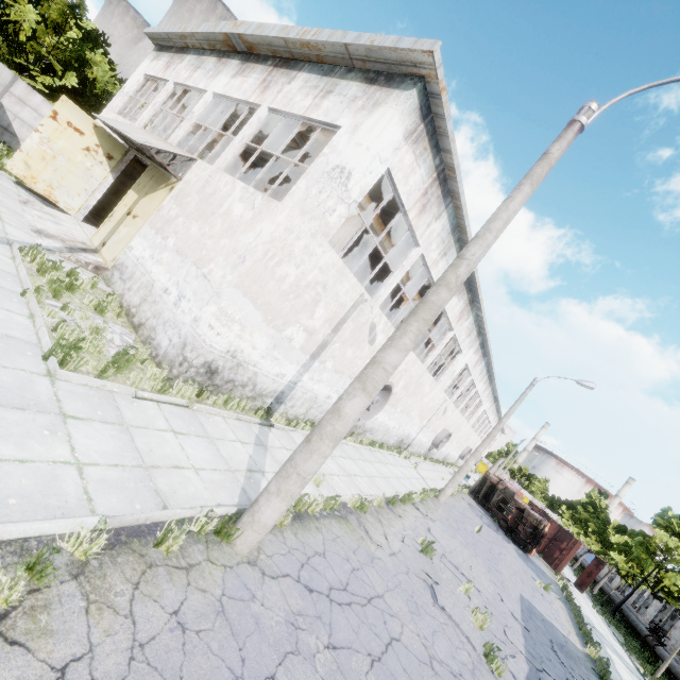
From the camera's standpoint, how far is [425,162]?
10078mm

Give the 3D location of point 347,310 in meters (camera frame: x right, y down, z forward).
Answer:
(0.27, -0.98, 11.46)

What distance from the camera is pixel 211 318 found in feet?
28.2

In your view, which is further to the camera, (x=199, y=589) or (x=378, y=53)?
(x=378, y=53)

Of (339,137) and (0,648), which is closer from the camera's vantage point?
(0,648)

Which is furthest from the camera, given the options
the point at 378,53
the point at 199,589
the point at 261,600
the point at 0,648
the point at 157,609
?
the point at 378,53

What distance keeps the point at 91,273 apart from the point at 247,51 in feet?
34.3

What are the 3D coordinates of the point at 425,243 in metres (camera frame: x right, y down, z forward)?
(3.13, -3.52, 12.44)

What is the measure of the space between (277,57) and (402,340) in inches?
502

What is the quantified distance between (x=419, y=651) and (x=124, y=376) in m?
7.91

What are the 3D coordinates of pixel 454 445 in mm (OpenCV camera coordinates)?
(13007, 12039, 38719)

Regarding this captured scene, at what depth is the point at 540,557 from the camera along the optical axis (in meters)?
28.2

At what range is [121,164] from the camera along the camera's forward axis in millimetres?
15133

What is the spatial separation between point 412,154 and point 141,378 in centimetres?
901

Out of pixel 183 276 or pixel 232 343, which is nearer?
pixel 232 343

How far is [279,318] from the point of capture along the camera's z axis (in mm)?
9523

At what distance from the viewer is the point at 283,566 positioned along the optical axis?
5.65 m

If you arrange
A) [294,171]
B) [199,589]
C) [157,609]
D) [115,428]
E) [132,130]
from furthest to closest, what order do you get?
[294,171] > [132,130] > [115,428] > [199,589] > [157,609]

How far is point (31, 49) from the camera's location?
19125 mm

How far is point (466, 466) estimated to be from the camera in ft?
63.3

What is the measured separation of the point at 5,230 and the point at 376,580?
13.5 metres

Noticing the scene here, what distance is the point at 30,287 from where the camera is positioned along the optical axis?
7.51m

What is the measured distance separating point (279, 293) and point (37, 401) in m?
5.37
